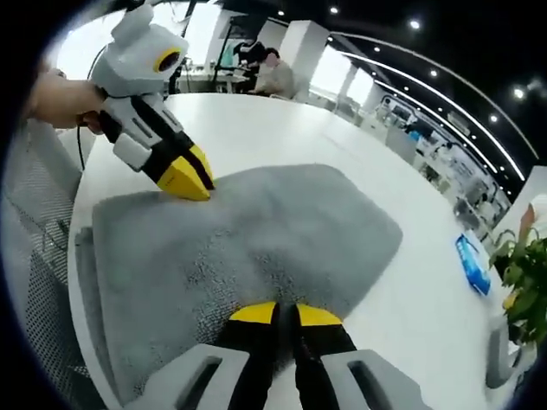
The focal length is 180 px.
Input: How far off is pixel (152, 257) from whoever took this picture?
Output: 4.2 in.
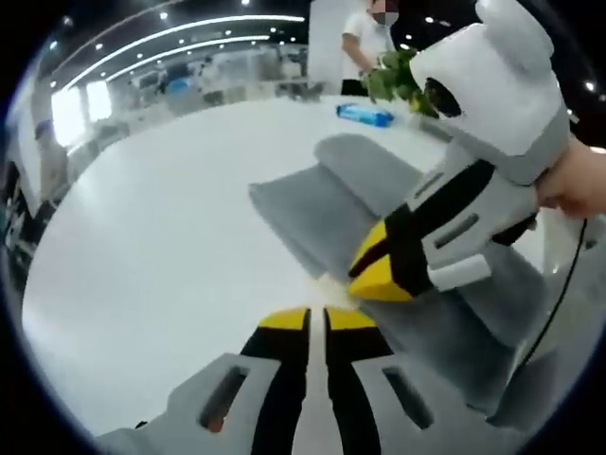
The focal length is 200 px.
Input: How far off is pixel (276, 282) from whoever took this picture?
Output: 6.2 in.
